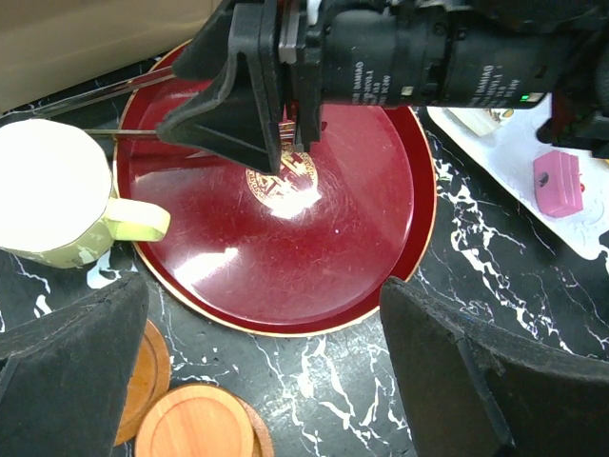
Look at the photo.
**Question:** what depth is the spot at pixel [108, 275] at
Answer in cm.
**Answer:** 33.1 cm.

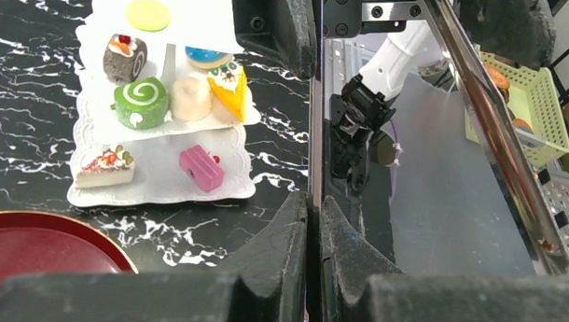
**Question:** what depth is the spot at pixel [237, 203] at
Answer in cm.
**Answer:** 61.6 cm.

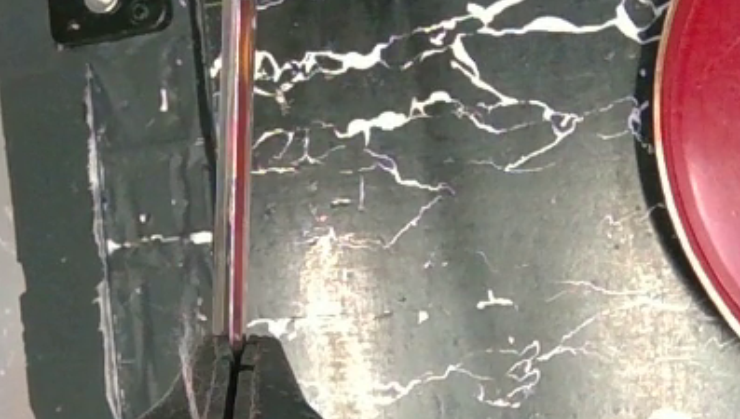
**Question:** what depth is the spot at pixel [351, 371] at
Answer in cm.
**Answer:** 40.4 cm.

